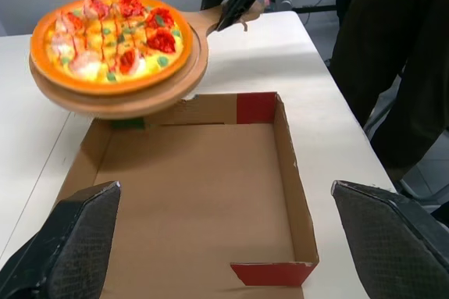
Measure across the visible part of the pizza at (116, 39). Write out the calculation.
Real size: about 15.3 cm
Opposite edges: (45, 30), (189, 49)
Size in pixels = sqrt((189 - 45)^2 + (49 - 30)^2) = 145 px
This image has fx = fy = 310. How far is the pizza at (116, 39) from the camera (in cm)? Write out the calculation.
Depth = focal length * real size / size in pixels = 310 * 15.3 / 145 = 32.7 cm
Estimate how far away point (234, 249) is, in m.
0.267
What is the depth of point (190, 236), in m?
0.278
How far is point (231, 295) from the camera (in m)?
0.244
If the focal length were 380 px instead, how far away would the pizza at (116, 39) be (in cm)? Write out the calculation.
Depth = focal length * real size / size in pixels = 380 * 15.3 / 145 = 40.1 cm
